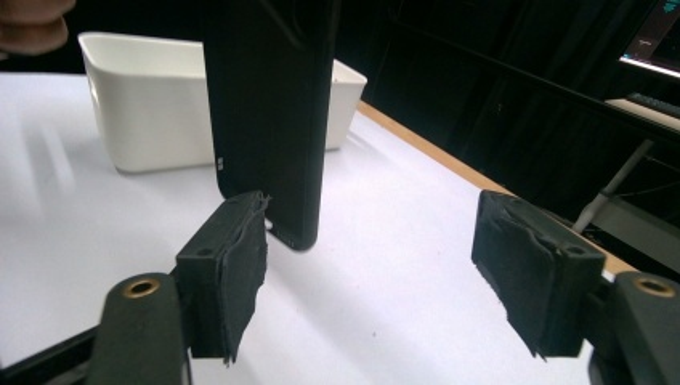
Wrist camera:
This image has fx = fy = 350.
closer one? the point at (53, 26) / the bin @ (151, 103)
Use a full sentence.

In the depth comparison of the point at (53, 26) and the bin @ (151, 103), the closer one is the point at (53, 26).

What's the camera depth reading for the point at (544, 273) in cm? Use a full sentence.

The depth at the point at (544, 273) is 7.0 centimeters.

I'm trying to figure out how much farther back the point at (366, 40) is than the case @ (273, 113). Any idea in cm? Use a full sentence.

From the camera, the point at (366, 40) is more distant than the case @ (273, 113) by 128.2 centimeters.

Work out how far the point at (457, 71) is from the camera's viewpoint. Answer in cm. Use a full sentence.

From where the picture was taken, the point at (457, 71) is about 150.3 centimeters away.

